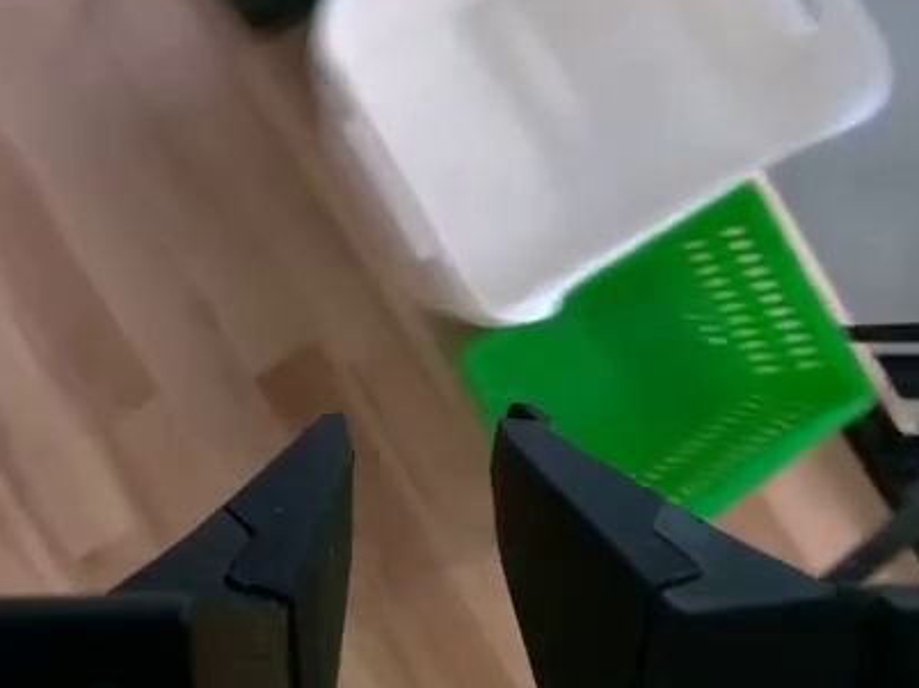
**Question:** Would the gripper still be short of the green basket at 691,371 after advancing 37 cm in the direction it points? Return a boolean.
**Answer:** false

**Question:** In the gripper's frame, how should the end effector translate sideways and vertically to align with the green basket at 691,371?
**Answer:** It's 157 mm right and 102 mm down in the gripper's frame.

